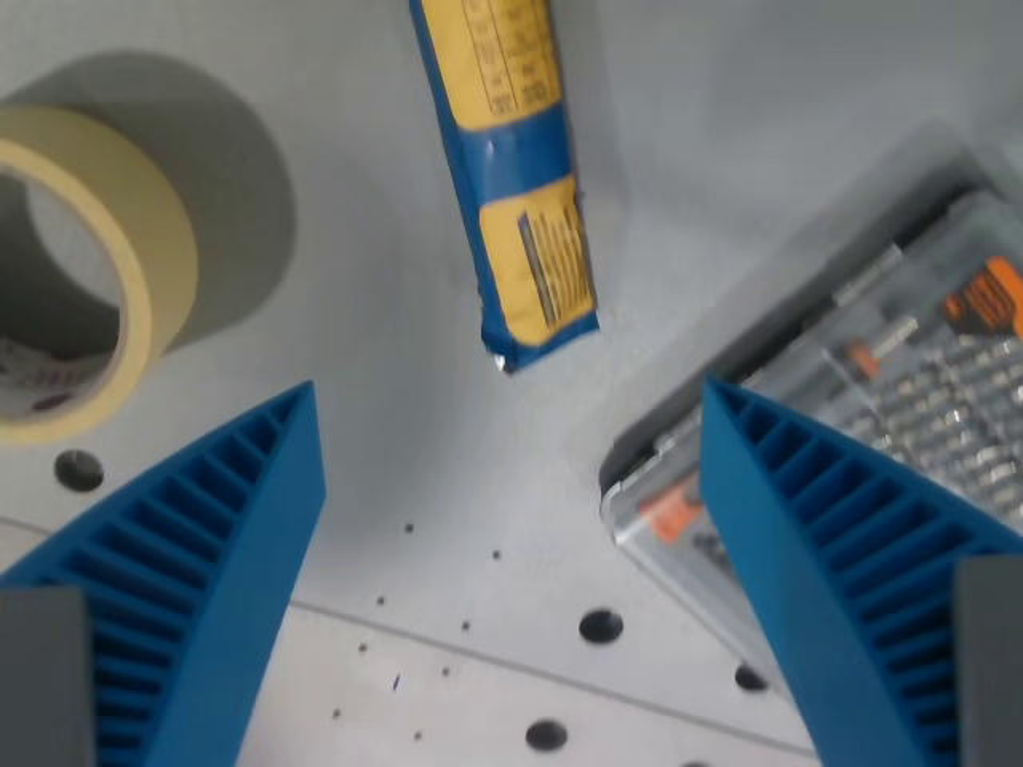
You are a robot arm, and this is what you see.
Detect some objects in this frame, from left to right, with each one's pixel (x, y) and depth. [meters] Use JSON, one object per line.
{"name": "masking tape roll", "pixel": [122, 197], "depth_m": 0.285}
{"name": "blue and yellow packet", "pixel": [491, 66], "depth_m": 0.276}
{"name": "clear plastic case", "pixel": [918, 357], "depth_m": 0.329}

